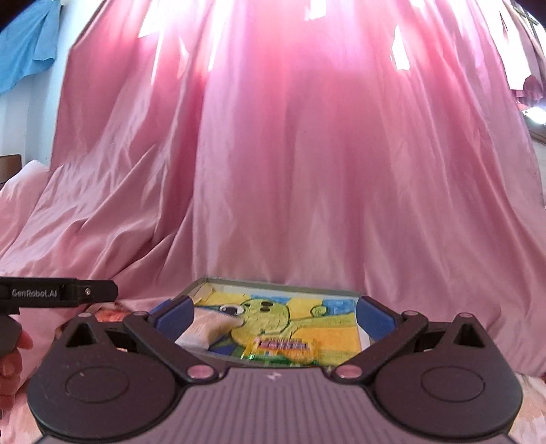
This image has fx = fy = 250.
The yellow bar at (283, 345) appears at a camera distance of 0.348 m.
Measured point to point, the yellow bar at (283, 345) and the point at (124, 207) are 0.474 m apart.
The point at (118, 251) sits 0.456 m from the camera.
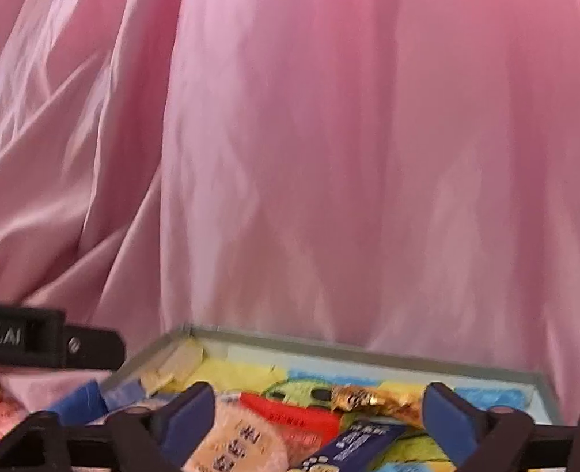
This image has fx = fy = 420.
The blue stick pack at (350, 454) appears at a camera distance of 0.229 m.
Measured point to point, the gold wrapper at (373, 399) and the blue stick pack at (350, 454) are 0.085 m apart.
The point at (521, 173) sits 0.327 m from the camera.
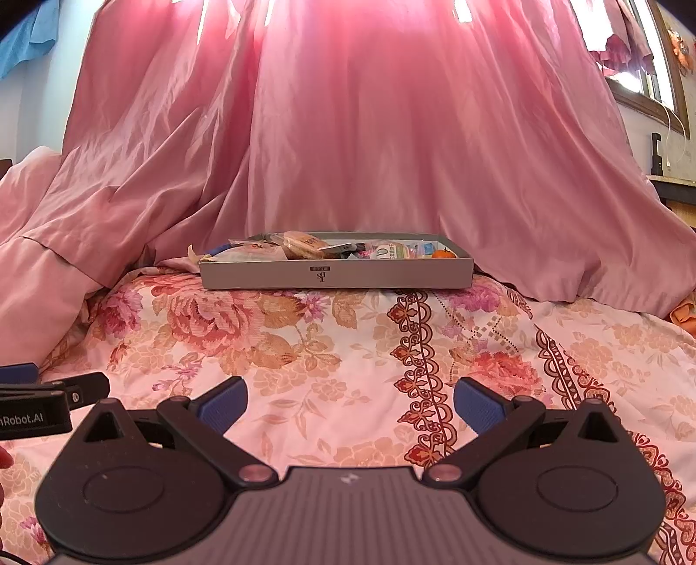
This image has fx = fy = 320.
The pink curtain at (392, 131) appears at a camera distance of 0.549 m.
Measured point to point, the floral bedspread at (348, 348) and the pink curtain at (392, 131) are 0.429 m apart.
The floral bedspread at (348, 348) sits 0.365 m from the camera.
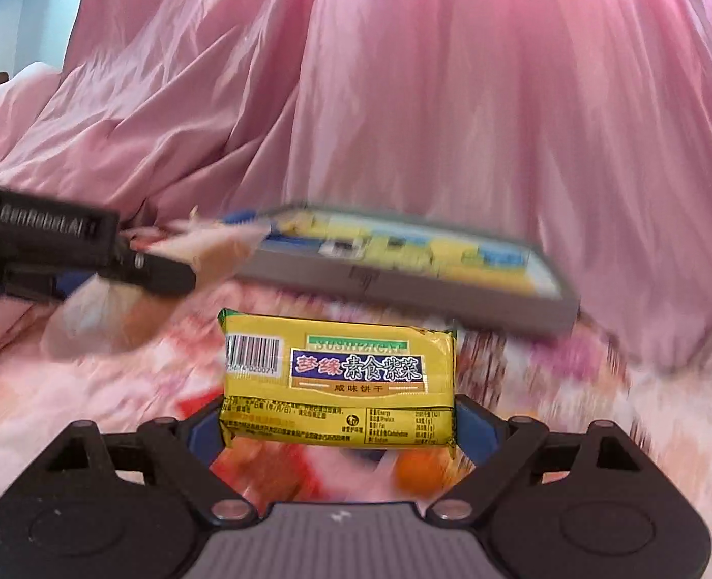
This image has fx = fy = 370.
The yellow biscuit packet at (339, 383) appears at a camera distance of 0.121 m.
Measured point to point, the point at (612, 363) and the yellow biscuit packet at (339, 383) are 0.299 m apart.
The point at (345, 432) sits 0.114 m from the camera.
